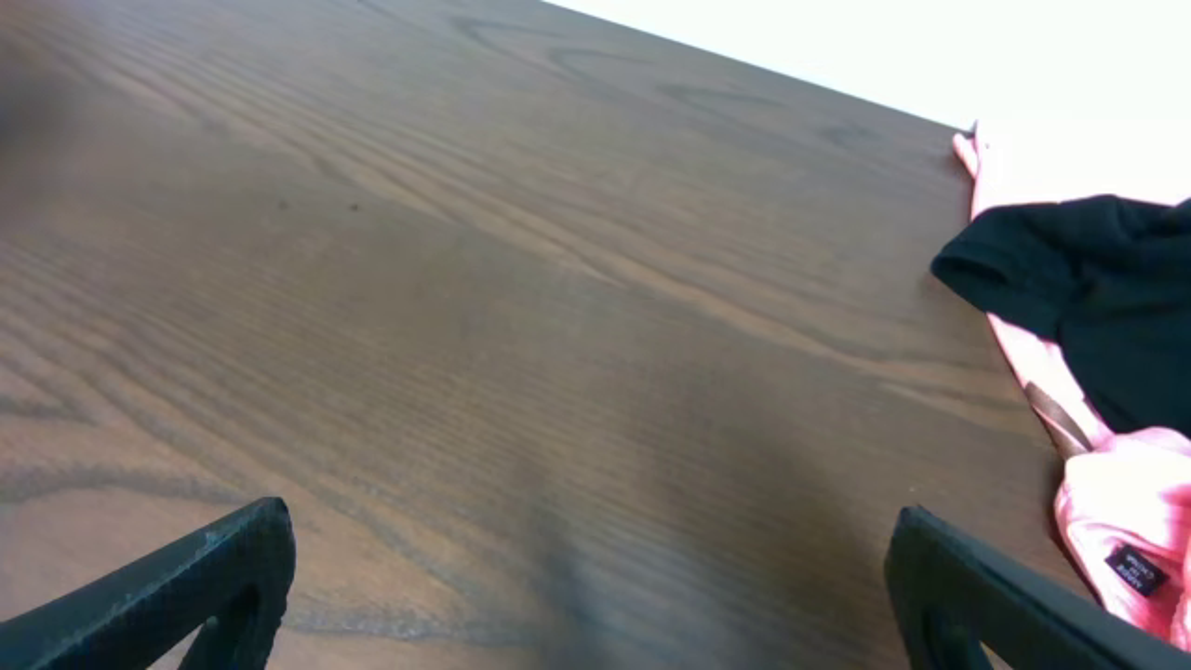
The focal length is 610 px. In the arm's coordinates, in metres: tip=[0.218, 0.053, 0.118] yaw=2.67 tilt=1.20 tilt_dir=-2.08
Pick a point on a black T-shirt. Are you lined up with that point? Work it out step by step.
Black T-shirt: at (1072, 267)
Spot straight below the gripper: below the picture
Error right in the picture ≈ 0.285 m
Error up in the picture ≈ 0.225 m
Picture right, in the arm's axes = (cos(yaw), sin(yaw)) = (cos(2.67), sin(2.67)) = (-0.891, 0.454)
Picture up, in the arm's axes = (-sin(yaw), cos(yaw)) = (-0.454, -0.891)
Move = error right × picture right + error up × picture up = 0.285 × (-0.891, 0.454) + 0.225 × (-0.454, -0.891) = (-0.356, -0.071) m
Target = tip + move = (0.218, 0.053) + (-0.356, -0.071) = (-0.138, -0.018) m
Length of the move = √((-0.356)² + (-0.071)²) = 0.363 m
Lined up (within 0.02 m)? 0.363 ≥ 0.02, so no
